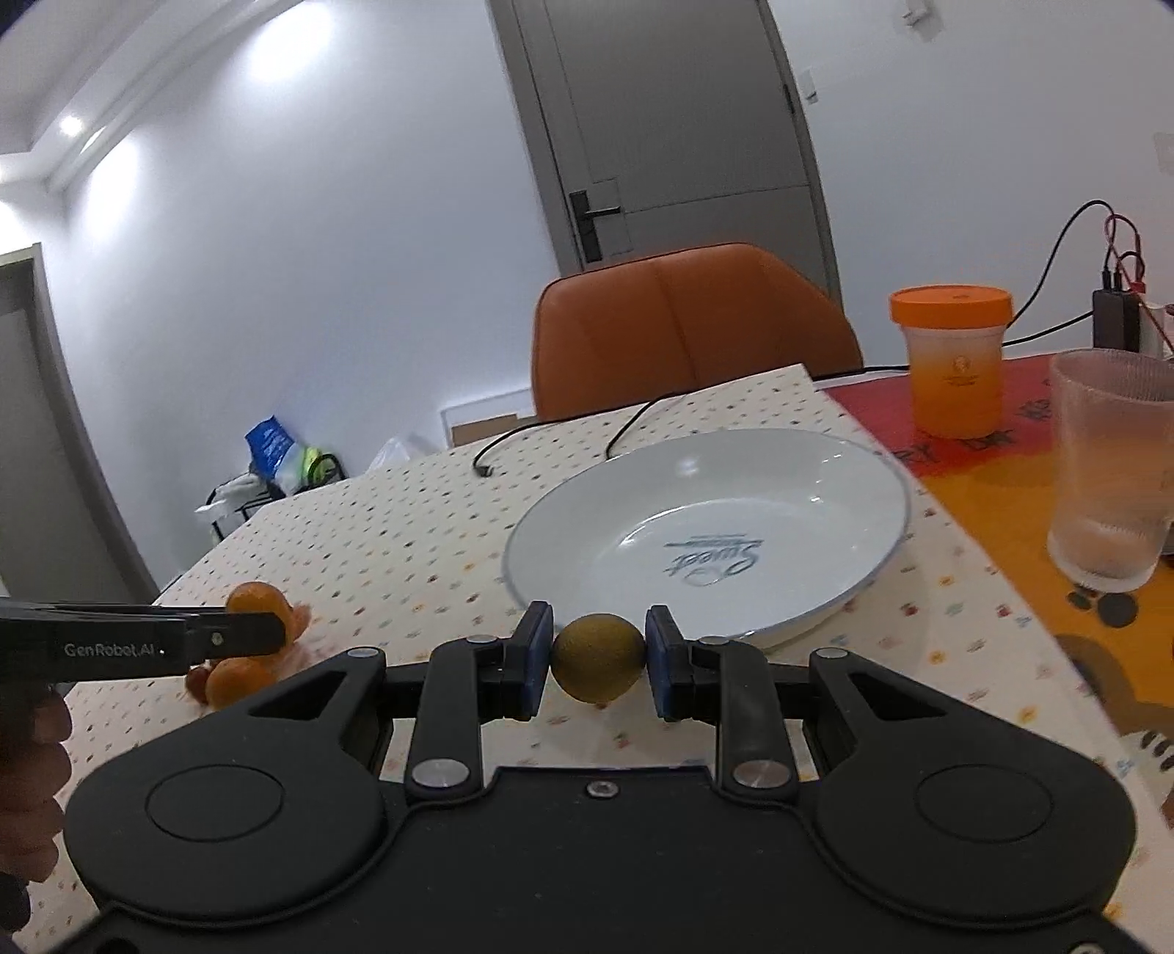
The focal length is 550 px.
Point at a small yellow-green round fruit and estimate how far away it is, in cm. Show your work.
Position in the image: (596, 654)
Edge pixels: (576, 699), (617, 617)
Size in pixels = sqrt((617 - 576)^2 + (699 - 617)^2) = 92 px
True size ≈ 2.1 cm
Depth = focal length * true size / size in pixels = 550 * 2.1 / 92 = 12.6 cm
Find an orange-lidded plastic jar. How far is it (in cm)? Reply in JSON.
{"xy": [952, 326], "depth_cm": 31.3}
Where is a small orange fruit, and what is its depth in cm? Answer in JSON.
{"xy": [234, 680], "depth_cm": 22.7}
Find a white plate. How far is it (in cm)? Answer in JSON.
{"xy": [752, 534], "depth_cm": 29.9}
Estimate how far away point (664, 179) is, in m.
1.520
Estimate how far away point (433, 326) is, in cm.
174.0
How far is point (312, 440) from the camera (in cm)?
191.7
